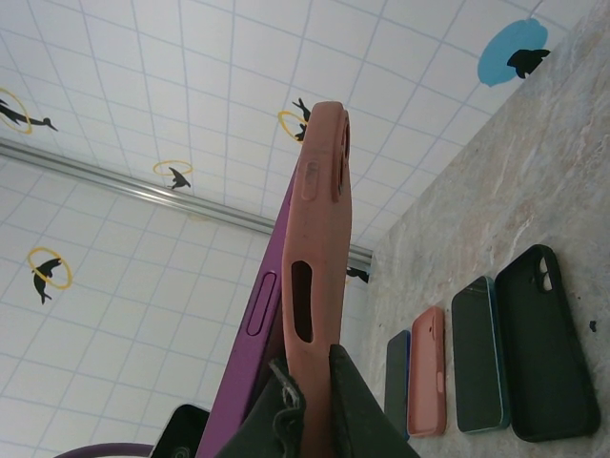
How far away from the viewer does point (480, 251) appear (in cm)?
43.0

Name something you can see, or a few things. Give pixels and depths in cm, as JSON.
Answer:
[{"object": "salmon phone case", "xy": [322, 219], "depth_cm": 10.2}]

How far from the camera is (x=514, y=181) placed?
40.7cm

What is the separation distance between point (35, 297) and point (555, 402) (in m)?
0.866

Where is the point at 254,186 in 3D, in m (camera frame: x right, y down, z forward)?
(-0.117, -0.092, 0.801)

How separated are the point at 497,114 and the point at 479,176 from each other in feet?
0.284

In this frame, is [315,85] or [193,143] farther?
[193,143]

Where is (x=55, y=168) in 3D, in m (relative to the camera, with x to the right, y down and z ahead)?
(-0.580, -0.140, 0.846)

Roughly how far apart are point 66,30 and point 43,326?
0.539 meters

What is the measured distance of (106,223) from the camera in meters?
0.838

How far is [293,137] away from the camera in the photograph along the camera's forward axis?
2.132 ft

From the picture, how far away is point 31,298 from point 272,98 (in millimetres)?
621

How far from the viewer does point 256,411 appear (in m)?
0.063

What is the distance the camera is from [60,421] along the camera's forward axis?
66.1cm

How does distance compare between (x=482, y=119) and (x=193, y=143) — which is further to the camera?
(x=193, y=143)

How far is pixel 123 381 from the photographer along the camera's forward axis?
71.1 centimetres

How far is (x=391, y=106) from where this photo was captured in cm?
54.9

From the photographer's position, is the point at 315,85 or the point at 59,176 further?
the point at 59,176
